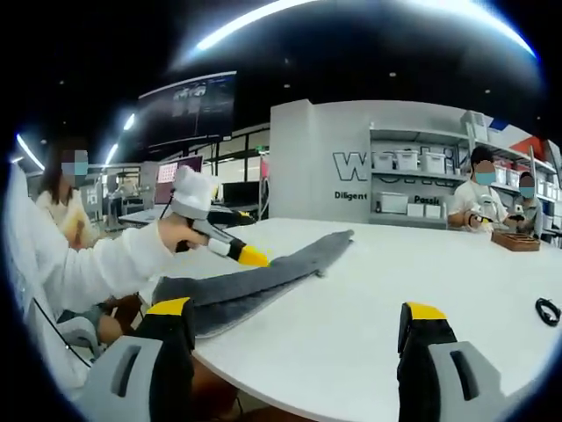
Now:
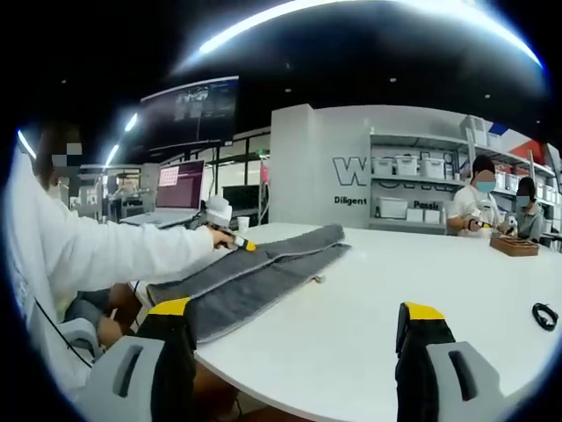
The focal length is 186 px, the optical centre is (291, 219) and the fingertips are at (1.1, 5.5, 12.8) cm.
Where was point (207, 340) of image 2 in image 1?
[206, 337]
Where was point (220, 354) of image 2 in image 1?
[219, 352]
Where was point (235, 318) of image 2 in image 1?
[234, 316]
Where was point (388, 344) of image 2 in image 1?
[391, 343]
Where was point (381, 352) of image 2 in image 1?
[383, 352]
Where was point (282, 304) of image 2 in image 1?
[282, 301]
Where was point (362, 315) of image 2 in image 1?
[365, 311]
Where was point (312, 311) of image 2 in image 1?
[314, 308]
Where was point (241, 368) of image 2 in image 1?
[242, 366]
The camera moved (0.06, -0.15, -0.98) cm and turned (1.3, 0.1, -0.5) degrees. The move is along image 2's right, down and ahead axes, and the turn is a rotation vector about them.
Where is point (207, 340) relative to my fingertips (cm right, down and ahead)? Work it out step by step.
Same point in image 1: (206, 337)
Lens distortion: too large to triangulate
Estimated depth ≈ 21.0 cm
Right of the camera ≈ -12.2 cm
Down from the camera ≈ 17.7 cm
From the fingertips = (right, down, depth) − fingertips = (-12.2, 17.7, 21.0) − (1.1, 5.5, 12.8) = (-13.3, 12.2, 8.2) cm
Between the fingers? no
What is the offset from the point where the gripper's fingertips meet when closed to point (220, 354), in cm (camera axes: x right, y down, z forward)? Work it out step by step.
Same point in image 1: (219, 352)
Lens distortion: too large to triangulate
Estimated depth ≈ 19.3 cm
Right of the camera ≈ -9.7 cm
Down from the camera ≈ 18.6 cm
From the fingertips = (right, down, depth) − fingertips = (-9.7, 18.6, 19.3) − (1.1, 5.5, 12.8) = (-10.8, 13.1, 6.5) cm
Between the fingers? no
